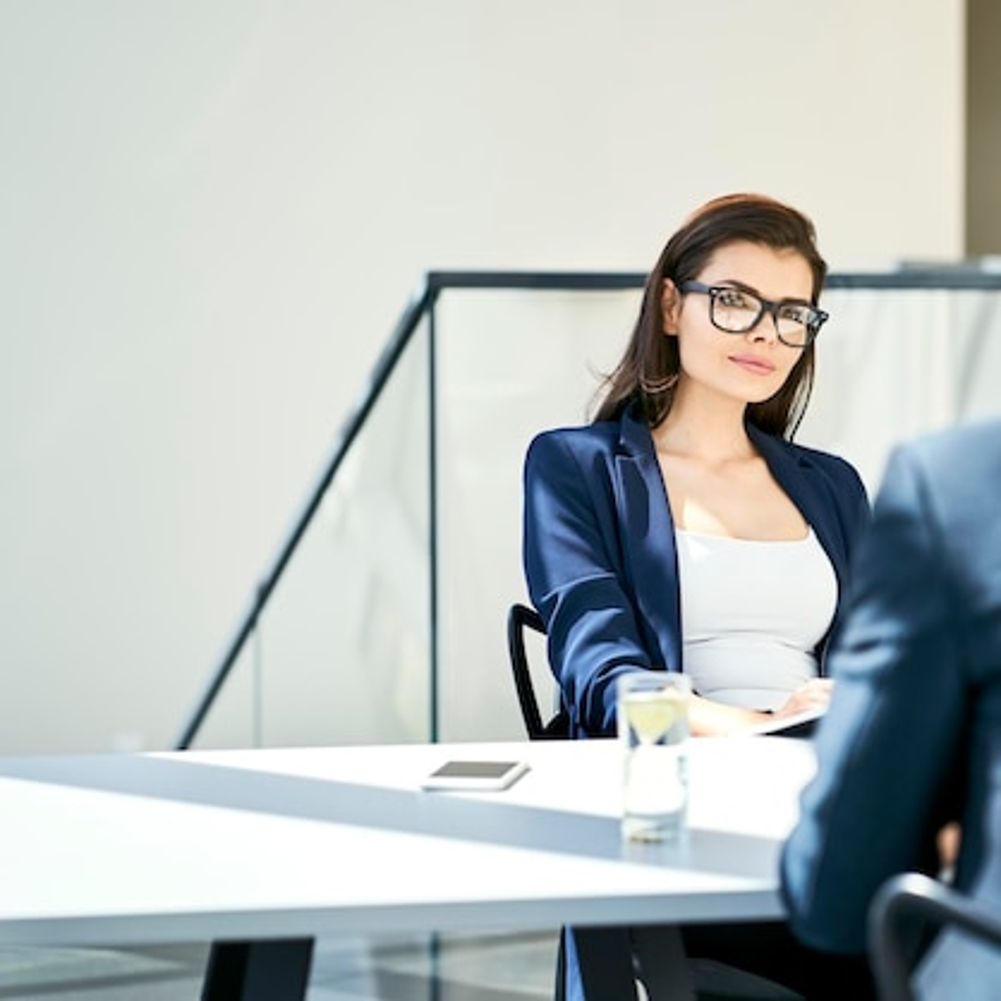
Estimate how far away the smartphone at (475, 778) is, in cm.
318.9
